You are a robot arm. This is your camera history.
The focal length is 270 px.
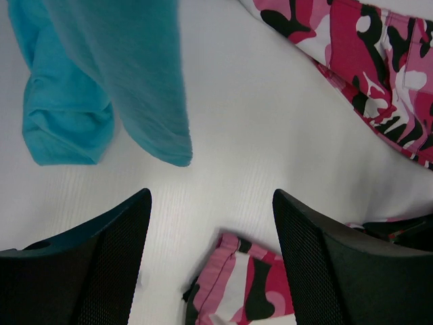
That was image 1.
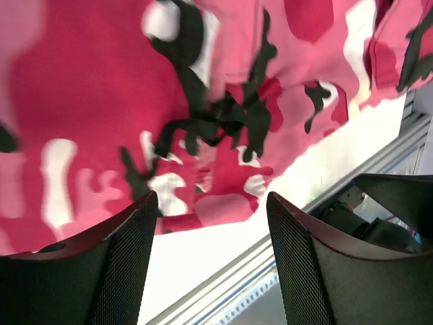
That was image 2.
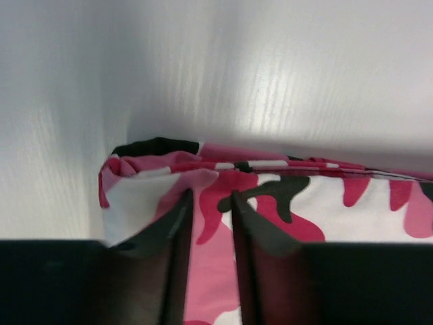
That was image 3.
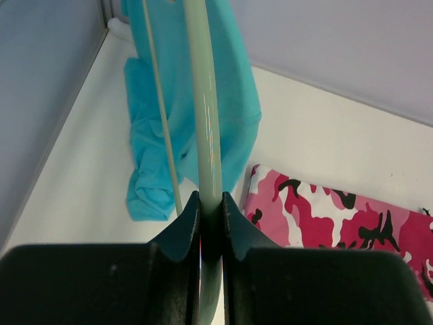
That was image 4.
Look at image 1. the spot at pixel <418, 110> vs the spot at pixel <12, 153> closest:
The spot at pixel <12, 153>.
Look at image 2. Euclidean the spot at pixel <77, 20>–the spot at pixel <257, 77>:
15 cm.
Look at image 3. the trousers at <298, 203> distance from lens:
17 cm.
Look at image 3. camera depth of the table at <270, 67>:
15 cm.
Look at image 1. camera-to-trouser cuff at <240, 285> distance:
38 cm.
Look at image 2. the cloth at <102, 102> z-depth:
18 cm.
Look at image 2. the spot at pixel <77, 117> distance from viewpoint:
17 cm.
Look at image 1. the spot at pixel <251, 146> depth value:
37 cm.
